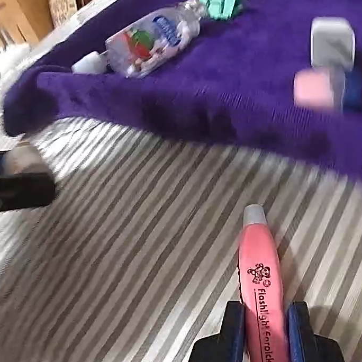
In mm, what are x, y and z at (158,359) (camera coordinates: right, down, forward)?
(-13, 72, 121)

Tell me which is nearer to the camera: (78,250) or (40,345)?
(40,345)

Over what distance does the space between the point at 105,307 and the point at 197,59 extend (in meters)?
0.18

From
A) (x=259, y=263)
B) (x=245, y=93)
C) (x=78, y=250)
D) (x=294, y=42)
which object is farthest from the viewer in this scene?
(x=294, y=42)

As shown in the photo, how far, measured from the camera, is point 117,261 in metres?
0.16

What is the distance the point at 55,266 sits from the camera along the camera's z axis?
16.9 centimetres

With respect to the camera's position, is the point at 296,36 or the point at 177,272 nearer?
the point at 177,272

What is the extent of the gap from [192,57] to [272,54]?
0.196 feet

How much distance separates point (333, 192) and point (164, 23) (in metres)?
0.17

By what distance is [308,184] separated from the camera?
5.74 inches

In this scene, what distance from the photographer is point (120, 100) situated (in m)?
0.19

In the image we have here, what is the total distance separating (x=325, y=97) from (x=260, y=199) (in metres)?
0.06

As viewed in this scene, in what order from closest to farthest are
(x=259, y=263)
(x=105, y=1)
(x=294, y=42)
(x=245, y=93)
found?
1. (x=259, y=263)
2. (x=245, y=93)
3. (x=294, y=42)
4. (x=105, y=1)

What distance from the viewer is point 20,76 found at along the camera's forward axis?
0.817ft

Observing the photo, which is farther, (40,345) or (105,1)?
(105,1)

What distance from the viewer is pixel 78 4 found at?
71.5 cm

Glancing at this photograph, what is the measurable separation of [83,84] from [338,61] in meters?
0.16

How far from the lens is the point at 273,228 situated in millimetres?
139

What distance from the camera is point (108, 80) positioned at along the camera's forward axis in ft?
0.63

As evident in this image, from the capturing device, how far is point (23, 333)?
0.495 ft

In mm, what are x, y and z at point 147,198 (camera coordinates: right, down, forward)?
(-18, 9, 174)

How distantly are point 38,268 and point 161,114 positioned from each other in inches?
4.37

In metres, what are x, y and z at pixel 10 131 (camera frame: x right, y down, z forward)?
(-0.152, -0.047, 0.258)
